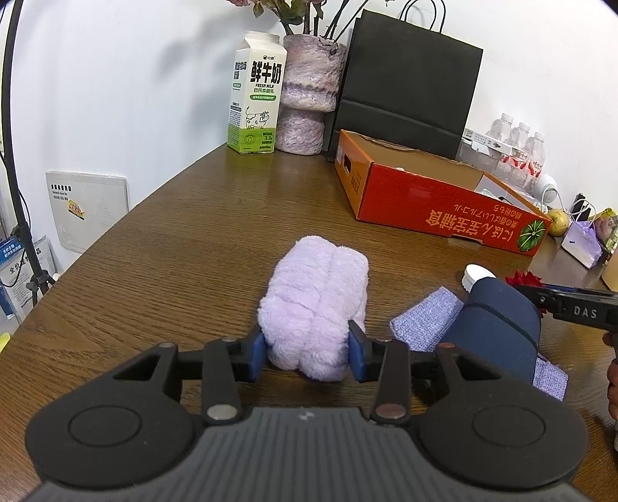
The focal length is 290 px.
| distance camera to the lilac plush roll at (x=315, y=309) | 13.2 centimeters |
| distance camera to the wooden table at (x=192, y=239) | 24.2 centimeters |
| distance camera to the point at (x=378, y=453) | 4.6 centimeters |
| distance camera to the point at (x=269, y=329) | 12.5 centimeters |
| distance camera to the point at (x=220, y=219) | 28.0 centimeters |
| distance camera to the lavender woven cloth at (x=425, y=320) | 16.7 centimeters |
